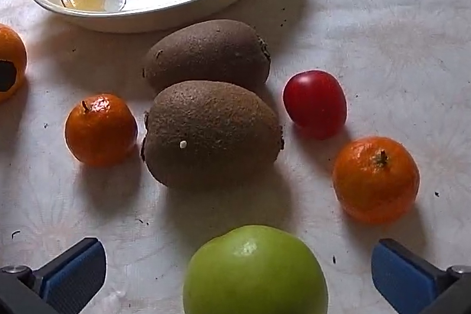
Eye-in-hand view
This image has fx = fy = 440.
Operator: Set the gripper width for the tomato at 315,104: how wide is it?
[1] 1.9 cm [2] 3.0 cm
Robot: 2
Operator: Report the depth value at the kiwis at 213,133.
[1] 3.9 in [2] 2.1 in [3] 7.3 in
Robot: 3
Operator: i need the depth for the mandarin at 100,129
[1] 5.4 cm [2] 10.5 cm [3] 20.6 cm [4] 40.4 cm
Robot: 3
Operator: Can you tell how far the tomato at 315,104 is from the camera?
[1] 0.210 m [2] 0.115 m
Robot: 1
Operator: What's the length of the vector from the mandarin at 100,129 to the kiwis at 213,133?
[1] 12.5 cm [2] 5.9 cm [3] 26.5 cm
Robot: 2
